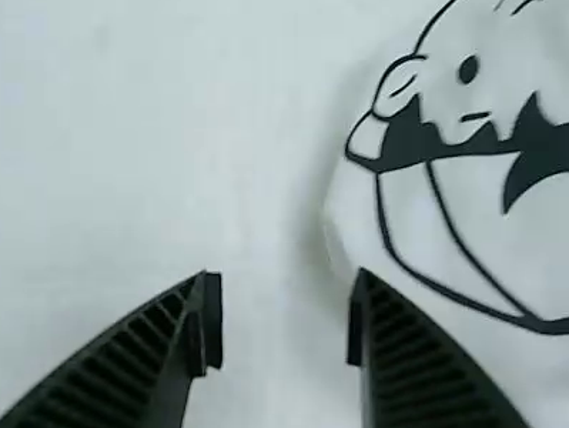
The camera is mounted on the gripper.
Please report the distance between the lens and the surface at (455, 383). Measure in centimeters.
about 9.9 centimeters
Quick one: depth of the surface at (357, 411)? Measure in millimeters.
about 225 millimeters
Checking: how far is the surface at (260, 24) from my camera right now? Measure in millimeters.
about 323 millimeters
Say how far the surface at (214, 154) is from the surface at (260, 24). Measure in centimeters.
about 7.7 centimeters
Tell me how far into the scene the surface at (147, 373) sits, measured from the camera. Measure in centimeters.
about 10.2 centimeters
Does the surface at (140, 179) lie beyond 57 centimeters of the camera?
nope
